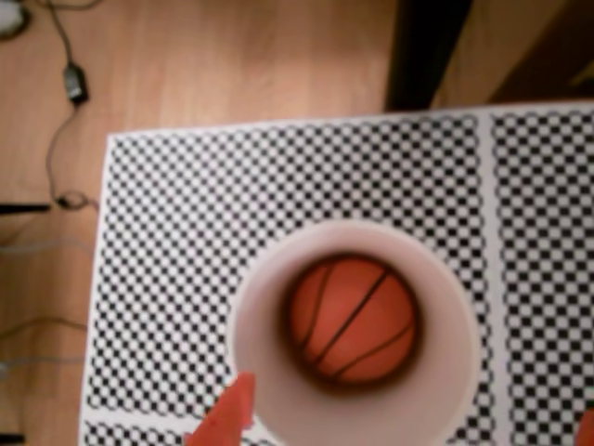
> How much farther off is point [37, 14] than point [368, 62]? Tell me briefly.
18.6 cm, approximately.
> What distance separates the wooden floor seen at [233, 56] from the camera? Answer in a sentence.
That's 93.6 cm.
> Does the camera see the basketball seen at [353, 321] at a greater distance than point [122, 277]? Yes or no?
no
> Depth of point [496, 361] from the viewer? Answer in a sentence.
It's 18.8 cm away.
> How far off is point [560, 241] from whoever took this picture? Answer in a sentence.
That's 19.1 cm.
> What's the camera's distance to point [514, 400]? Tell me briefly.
Roughly 18.5 cm from the viewpoint.
